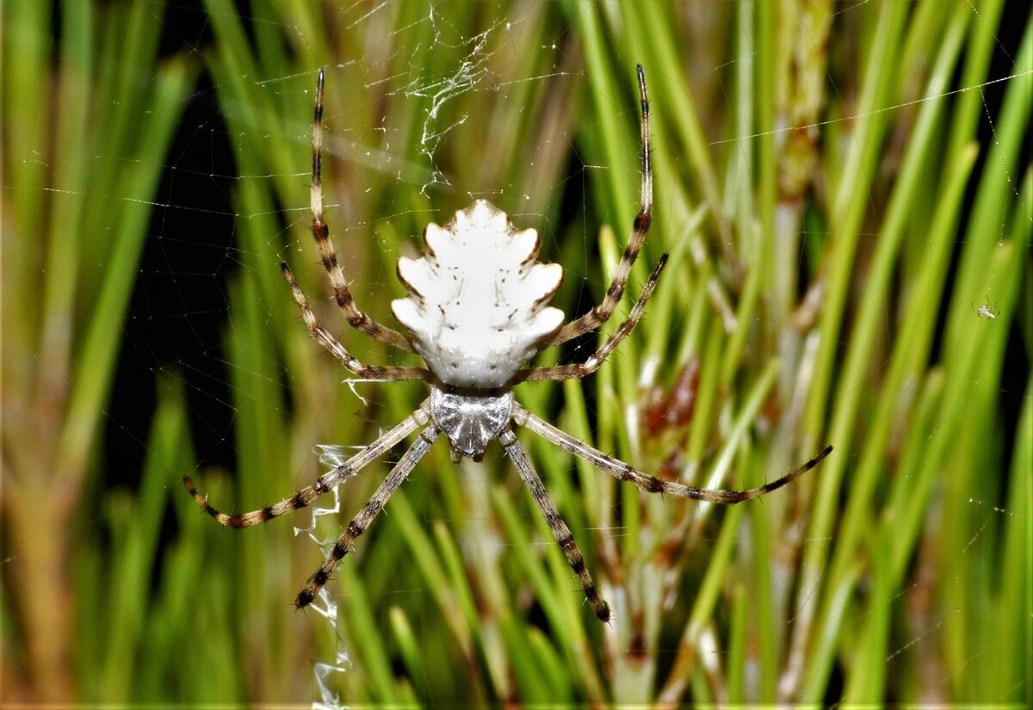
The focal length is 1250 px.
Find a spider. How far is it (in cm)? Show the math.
Pixel: (477, 359)
Opposite edges: (224, 524), (647, 225)
Size in pixels = √((647 − 224)² + (524 − 225)²) = 518 px
True size ≈ 4.4 cm
Depth = focal length × true size ÷ size in pixels = 1250 × 4.4 ÷ 518 = 10.6 cm
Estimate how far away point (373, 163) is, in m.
0.095
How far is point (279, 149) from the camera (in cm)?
9.5
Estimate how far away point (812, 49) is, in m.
0.079
